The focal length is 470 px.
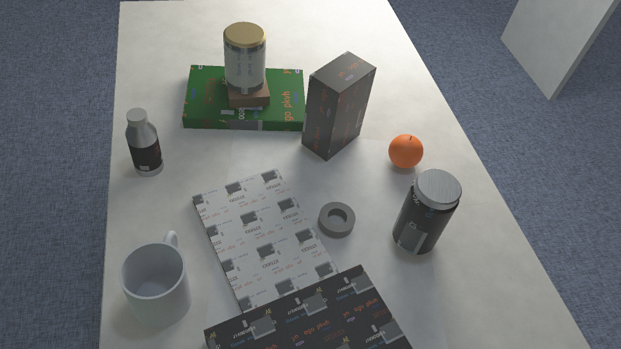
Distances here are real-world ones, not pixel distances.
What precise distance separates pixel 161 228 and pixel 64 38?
1617 millimetres

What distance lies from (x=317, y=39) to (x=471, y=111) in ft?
3.487

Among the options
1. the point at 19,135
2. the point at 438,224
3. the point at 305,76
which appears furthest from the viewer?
the point at 19,135

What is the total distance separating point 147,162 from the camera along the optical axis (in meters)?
0.755

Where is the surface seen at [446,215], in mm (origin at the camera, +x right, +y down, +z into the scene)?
(190, 58, 653)

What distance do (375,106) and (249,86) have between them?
0.878 feet

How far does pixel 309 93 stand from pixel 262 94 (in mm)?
133

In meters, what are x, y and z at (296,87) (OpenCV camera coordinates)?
(-0.027, -0.173, 0.928)

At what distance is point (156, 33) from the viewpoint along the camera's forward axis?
103.8 cm

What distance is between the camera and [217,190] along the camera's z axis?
0.765m

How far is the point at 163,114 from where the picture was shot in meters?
0.880

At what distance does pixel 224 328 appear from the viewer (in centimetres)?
59.1

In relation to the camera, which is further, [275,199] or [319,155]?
[319,155]

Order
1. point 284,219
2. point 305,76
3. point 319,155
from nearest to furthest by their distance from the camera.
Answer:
1. point 284,219
2. point 319,155
3. point 305,76

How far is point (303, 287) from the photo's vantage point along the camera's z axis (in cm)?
67.0

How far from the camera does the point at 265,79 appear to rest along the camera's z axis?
2.945 feet

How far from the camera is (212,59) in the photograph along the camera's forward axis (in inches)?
39.30

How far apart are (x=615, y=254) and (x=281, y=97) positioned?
1.299m

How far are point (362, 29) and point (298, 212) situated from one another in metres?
0.578

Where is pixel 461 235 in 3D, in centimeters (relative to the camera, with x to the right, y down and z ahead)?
(24.9, 10.0, 77.2)

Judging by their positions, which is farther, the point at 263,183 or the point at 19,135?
the point at 19,135

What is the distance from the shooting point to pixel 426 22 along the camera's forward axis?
2328 mm

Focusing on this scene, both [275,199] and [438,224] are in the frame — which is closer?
[438,224]
